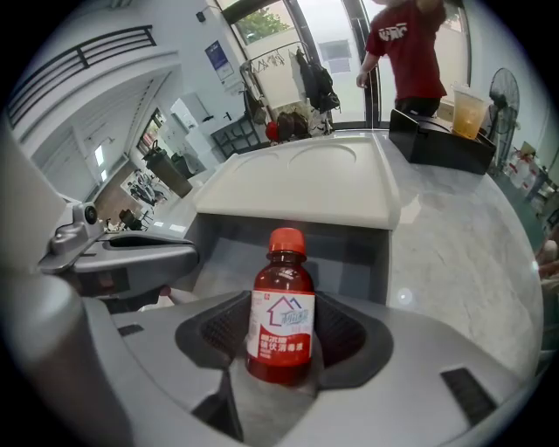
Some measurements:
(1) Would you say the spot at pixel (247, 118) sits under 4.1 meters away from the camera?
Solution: yes
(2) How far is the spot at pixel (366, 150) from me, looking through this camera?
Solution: roughly 0.126 meters
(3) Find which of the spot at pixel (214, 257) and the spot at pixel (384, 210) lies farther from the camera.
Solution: the spot at pixel (214, 257)
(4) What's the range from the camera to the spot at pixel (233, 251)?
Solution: roughly 0.186 meters
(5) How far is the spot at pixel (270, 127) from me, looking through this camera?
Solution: roughly 1.906 meters
